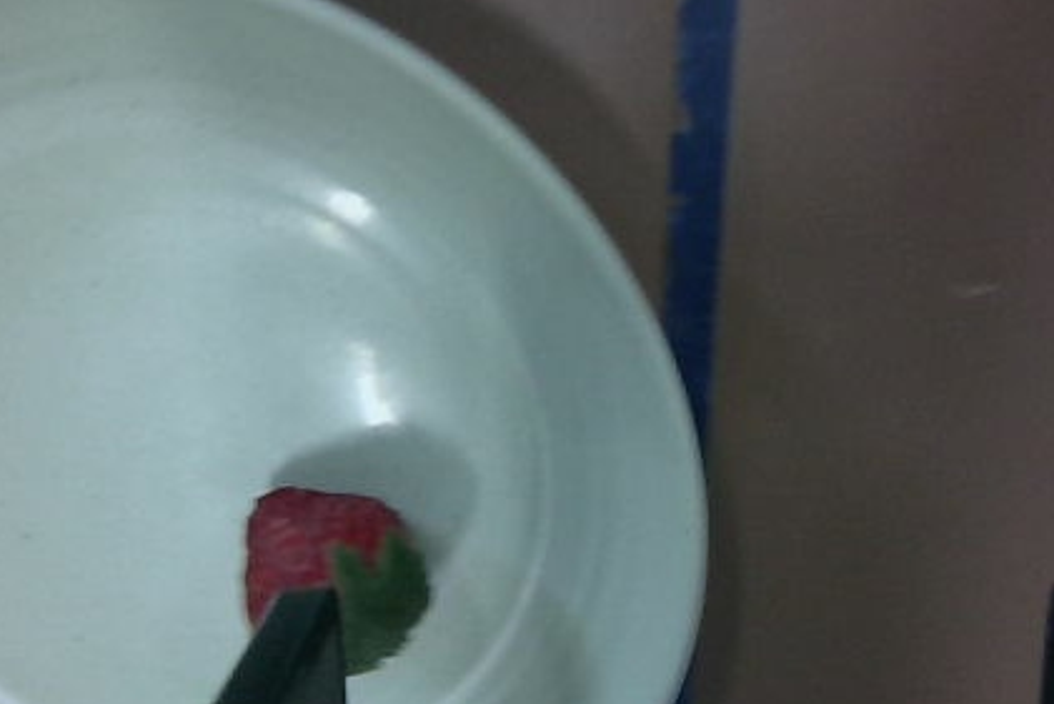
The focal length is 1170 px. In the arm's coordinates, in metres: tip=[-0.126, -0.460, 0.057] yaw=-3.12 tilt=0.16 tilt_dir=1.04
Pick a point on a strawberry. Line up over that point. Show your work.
Strawberry: pixel (311, 539)
Where the gripper would land: (699, 477)
Gap right in the image ≈ -0.065 m
Gap up in the image ≈ -0.010 m
Image right, in the arm's axes = (cos(yaw), sin(yaw)) = (cos(-3.12), sin(-3.12)) = (-1.000, -0.022)
Image up, in the arm's axes = (-sin(yaw), cos(yaw)) = (0.022, -1.000)
Move = gap right · image right + gap up · image up = -0.065 · (-1.000, -0.022) + (-0.010) · (0.022, -1.000) = (0.065, 0.011) m
New position = tip + move = (-0.126, -0.460) + (0.065, 0.011) = (-0.061, -0.449) m
Length of the move = √(0.065² + 0.011²) = 0.066 m
Lined up to begin with (within 0.02 m)? 0.066 ≥ 0.02, so no
